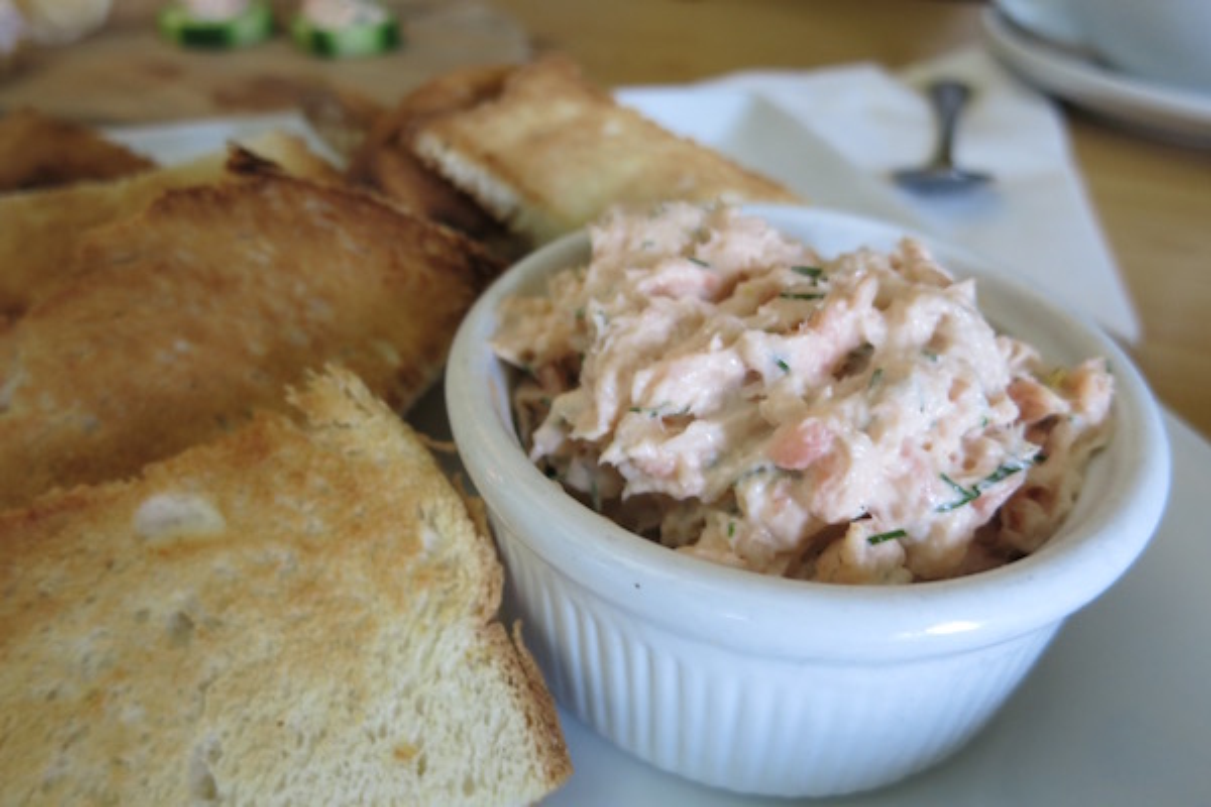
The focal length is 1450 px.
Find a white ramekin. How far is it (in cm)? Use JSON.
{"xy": [792, 636], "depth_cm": 18.7}
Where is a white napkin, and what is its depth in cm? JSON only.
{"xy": [905, 134], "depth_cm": 36.0}
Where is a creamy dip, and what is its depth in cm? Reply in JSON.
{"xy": [798, 404], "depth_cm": 19.5}
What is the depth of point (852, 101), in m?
0.377
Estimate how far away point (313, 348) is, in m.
0.250
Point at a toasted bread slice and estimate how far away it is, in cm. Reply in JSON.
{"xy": [572, 154], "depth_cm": 27.1}
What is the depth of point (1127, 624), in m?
0.221
